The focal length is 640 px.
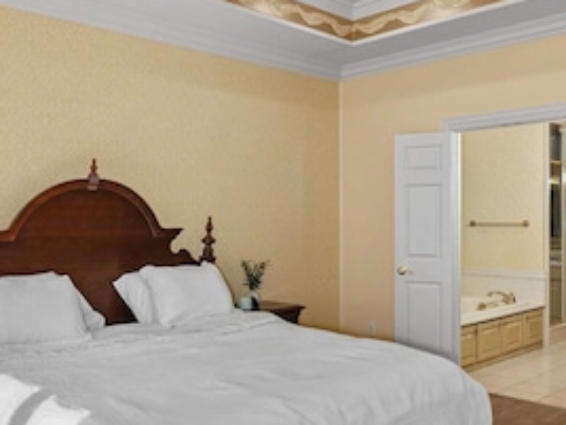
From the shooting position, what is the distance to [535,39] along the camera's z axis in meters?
4.86

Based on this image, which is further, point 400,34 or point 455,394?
point 400,34

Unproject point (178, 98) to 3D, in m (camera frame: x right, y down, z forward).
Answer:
(-0.79, -0.85, 4.72)

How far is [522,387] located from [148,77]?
3.88 metres

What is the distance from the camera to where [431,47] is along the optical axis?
533cm

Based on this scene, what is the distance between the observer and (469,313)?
624cm

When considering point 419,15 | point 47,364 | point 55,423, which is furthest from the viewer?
point 419,15

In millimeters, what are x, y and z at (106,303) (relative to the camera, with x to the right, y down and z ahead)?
(-1152, 590, 4076)

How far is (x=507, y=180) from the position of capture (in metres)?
7.57

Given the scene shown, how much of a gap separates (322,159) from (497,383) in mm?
2434

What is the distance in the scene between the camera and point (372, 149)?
5847mm

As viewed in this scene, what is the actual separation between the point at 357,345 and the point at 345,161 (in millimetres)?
2993

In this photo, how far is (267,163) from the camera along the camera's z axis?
5.39m

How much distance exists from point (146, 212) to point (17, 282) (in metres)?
1.09

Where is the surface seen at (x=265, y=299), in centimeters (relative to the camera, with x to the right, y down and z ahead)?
(-16, 72, 530)

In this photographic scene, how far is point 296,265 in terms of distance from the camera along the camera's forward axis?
563cm

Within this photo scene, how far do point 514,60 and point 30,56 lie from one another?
3468mm

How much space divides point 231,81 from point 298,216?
1.33 metres

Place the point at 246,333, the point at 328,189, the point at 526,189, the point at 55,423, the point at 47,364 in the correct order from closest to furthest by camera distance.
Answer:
1. the point at 55,423
2. the point at 47,364
3. the point at 246,333
4. the point at 328,189
5. the point at 526,189

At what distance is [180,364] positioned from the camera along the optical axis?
2.95 meters

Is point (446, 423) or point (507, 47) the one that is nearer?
point (446, 423)

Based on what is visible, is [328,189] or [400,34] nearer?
[400,34]

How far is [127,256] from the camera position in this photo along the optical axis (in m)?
4.23
